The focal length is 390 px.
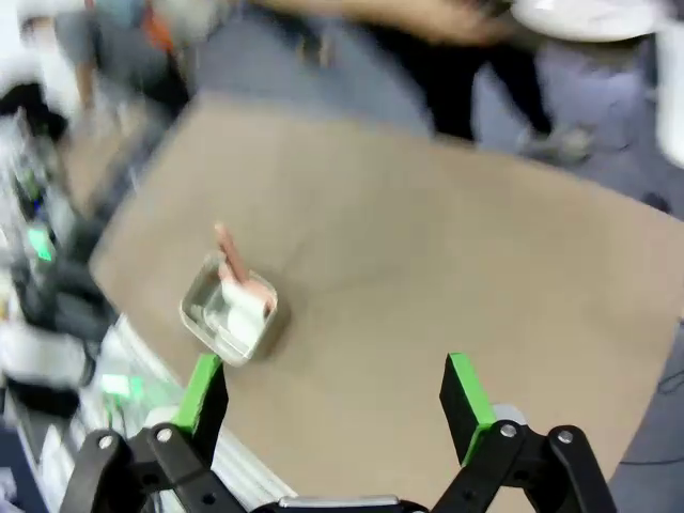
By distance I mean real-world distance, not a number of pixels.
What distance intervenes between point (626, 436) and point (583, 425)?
0.06 m

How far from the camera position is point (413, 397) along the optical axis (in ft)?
1.57

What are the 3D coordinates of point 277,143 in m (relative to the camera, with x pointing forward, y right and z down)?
(0.768, -0.135, -0.245)

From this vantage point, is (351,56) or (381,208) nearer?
(381,208)

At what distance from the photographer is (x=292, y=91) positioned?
2203mm

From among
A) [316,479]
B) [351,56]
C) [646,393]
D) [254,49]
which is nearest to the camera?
[646,393]

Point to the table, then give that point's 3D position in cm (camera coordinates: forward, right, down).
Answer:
[428, 268], at (53.5, 12.0, 0.9)

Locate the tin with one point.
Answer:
(230, 310)

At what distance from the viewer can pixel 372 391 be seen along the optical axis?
1.649 feet

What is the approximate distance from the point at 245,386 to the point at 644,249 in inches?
24.60

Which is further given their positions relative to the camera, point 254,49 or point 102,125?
point 254,49

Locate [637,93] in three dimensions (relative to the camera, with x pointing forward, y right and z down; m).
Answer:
(1.279, 1.347, -0.772)

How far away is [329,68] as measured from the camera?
7.060 feet

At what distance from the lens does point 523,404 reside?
418 mm

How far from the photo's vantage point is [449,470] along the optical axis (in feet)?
1.39

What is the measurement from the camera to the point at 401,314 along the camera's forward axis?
1.727ft

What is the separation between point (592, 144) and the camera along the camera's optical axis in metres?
1.31

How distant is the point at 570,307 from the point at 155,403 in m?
0.90

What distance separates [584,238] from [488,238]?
136mm
